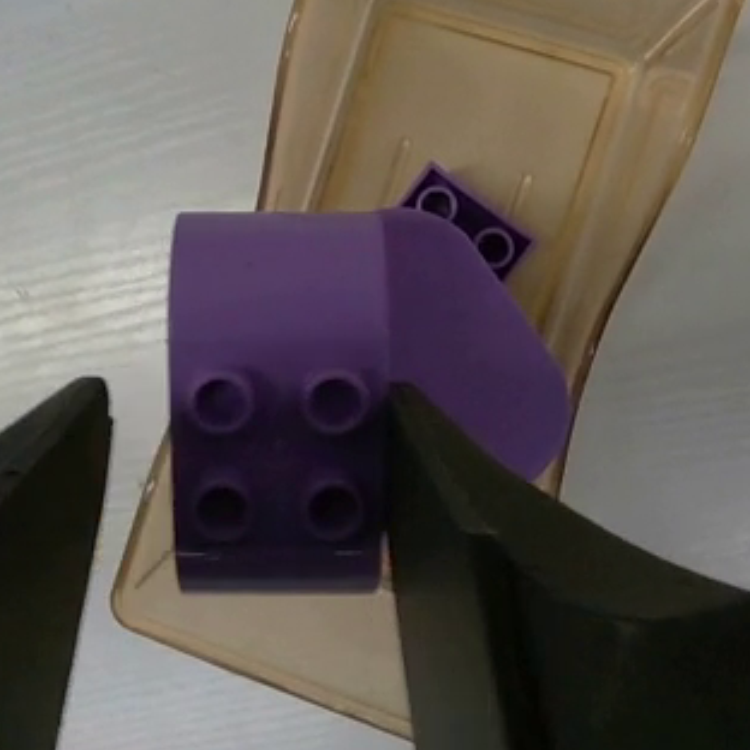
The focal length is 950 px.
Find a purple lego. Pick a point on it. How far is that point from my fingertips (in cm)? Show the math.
Where the fingertips would meet: pixel (241, 405), depth ≈ 14.9 cm
Purple lego: pixel (282, 313), depth ≈ 13.5 cm
Ahead = object depth − fingertip depth = 13.5 − 14.9 = -1.4 cm
Right of the fingertips ≈ 0.6 cm
Down from the fingertips ≈ -1.5 cm
Total distance = √(ahead² + right² + down²) = √((-1.4)² + 0.6² + (-1.5)²) = 2.1 cm
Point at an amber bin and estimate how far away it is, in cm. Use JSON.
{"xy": [510, 44], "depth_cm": 23.8}
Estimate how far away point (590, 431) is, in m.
0.24
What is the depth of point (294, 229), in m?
0.14
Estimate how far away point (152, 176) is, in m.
0.26
